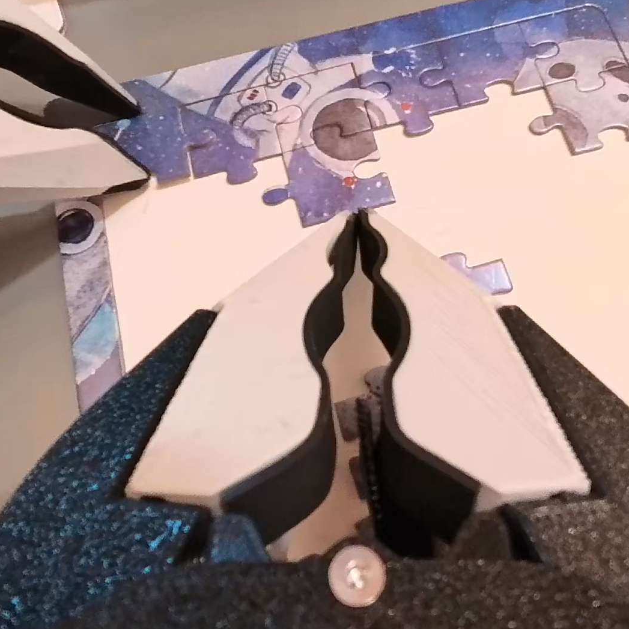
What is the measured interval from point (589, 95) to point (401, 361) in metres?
0.14

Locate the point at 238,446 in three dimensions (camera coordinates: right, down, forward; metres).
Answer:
(-0.010, 0.018, 0.073)

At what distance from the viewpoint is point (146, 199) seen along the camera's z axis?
16.5cm

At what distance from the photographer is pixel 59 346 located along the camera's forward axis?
0.523 ft

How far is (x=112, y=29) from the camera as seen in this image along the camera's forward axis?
6.98 inches

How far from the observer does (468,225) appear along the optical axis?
5.97 inches

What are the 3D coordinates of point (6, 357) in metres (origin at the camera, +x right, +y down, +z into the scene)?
(-0.091, 0.011, 0.160)

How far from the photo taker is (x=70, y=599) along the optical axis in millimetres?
60

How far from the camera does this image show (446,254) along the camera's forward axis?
0.491 feet

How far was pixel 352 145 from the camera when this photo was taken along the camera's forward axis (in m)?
0.16

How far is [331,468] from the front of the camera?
8.0 centimetres

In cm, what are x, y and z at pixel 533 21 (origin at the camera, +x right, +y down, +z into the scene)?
(8.1, -10.9, 16.0)

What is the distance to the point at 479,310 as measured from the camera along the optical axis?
9.2 centimetres
